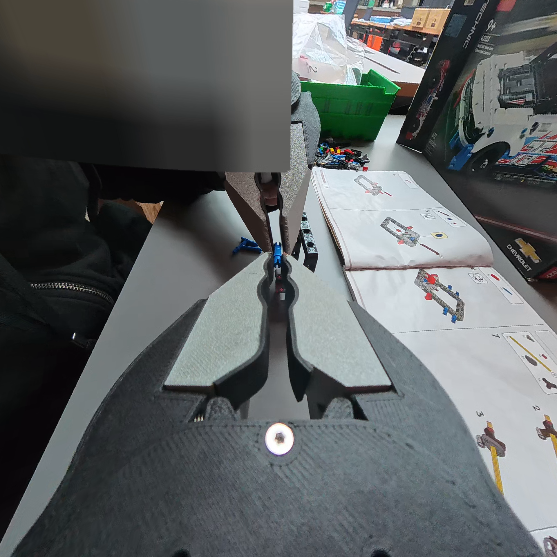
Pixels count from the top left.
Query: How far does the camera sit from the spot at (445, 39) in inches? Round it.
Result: 17
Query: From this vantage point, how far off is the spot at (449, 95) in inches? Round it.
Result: 18
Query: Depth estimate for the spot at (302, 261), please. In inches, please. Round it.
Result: 11
